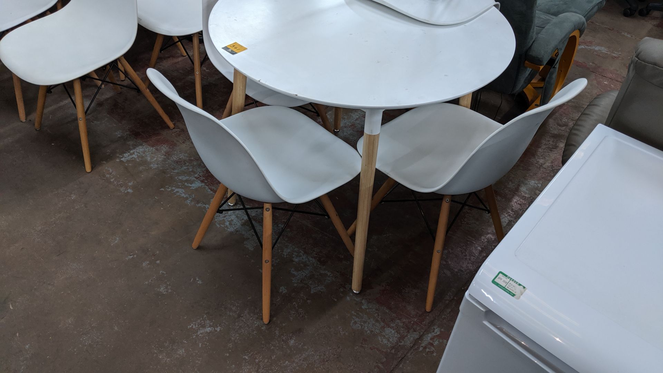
<question>Give the true size of the white plastic chair shell located at x=458, y=146 along its longest axis. Use feet. Don't use digits.</question>
<answer>two feet</answer>
